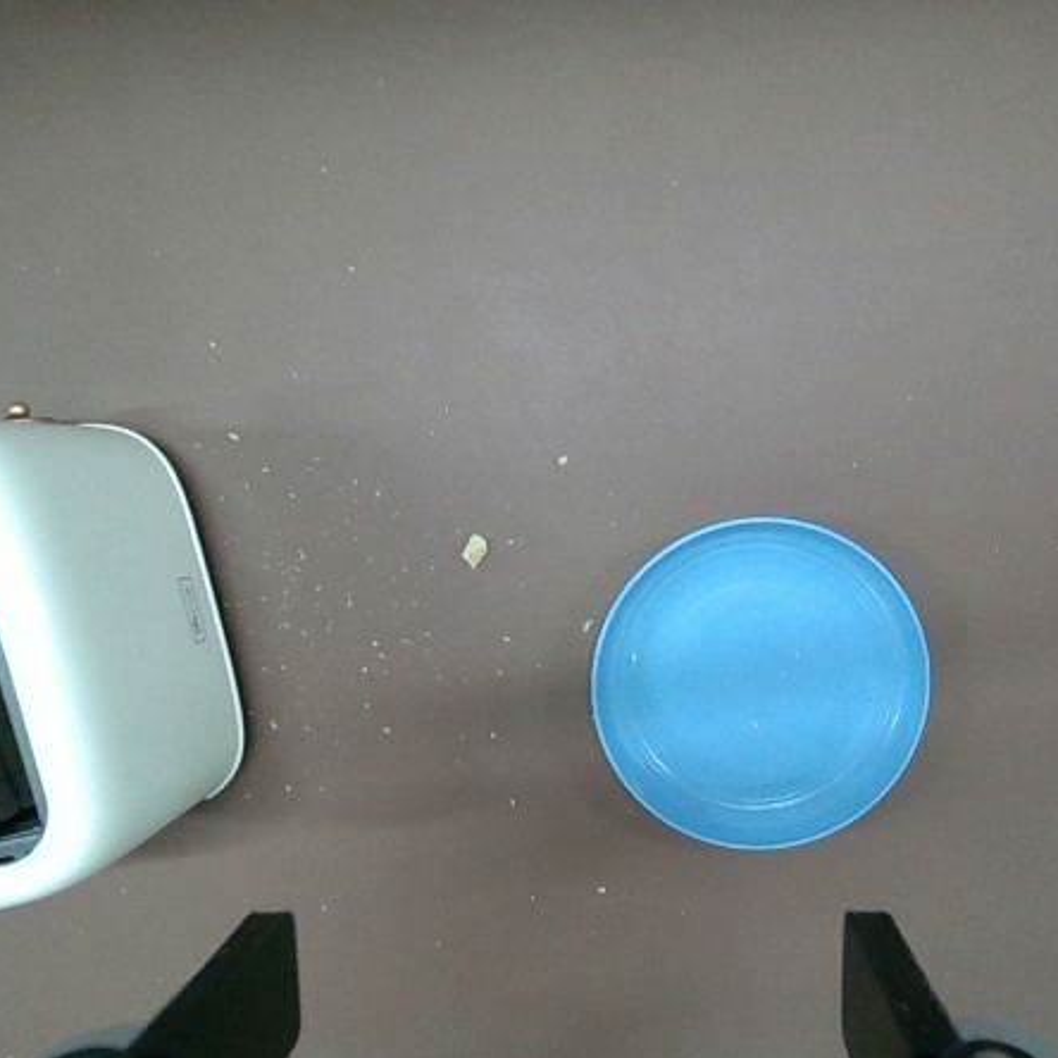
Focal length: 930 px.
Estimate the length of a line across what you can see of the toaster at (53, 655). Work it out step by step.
Real size ≈ 22.2 cm
Edge pixels: (46, 419), (60, 886)
Apparent size = √((60 − 46)² + (886 − 419)²) = 467 px
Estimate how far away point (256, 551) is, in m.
0.553
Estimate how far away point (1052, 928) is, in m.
0.582
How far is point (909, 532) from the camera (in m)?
0.554
